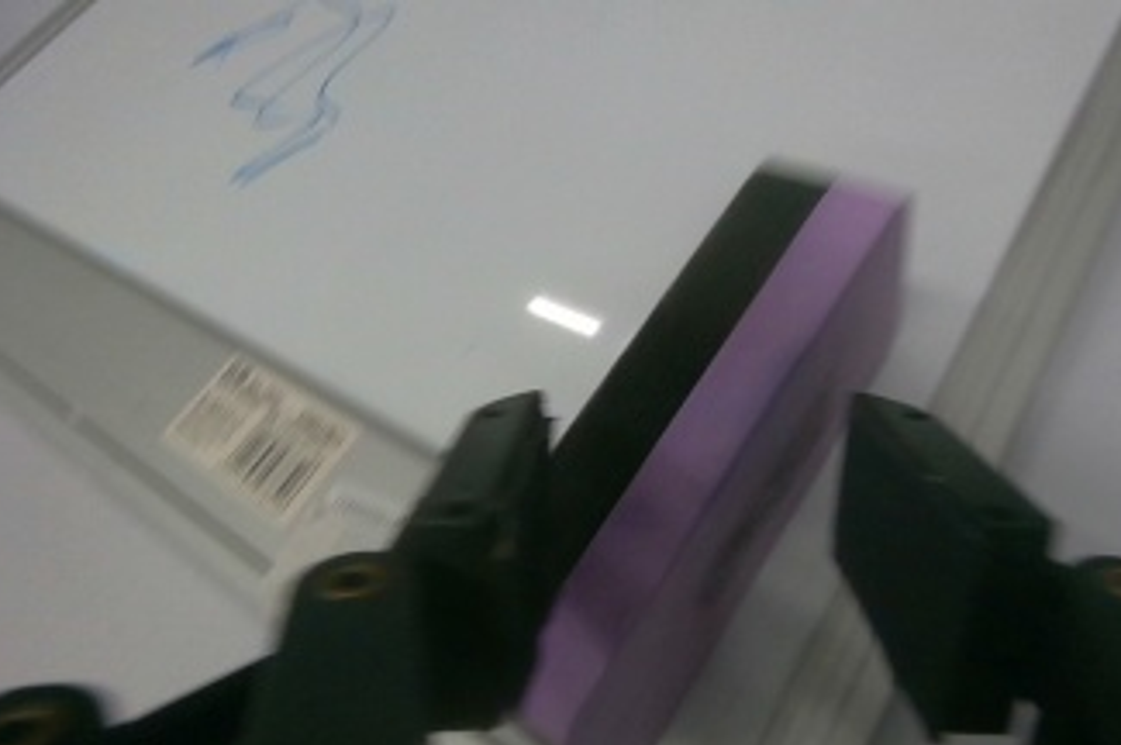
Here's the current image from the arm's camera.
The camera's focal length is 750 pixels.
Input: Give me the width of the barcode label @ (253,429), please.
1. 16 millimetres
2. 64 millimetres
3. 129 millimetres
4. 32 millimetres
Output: 4
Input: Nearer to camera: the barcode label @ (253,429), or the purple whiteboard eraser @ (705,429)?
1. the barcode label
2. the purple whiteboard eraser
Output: 2
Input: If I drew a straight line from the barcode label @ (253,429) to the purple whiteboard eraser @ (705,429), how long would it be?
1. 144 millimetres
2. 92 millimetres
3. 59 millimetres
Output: 1
